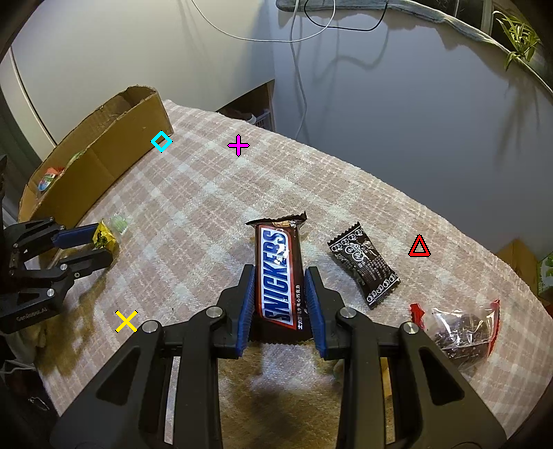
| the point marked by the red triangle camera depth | 5 in |
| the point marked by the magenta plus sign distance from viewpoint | 8 in |
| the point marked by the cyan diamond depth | 9 in |
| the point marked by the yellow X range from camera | 5 in |
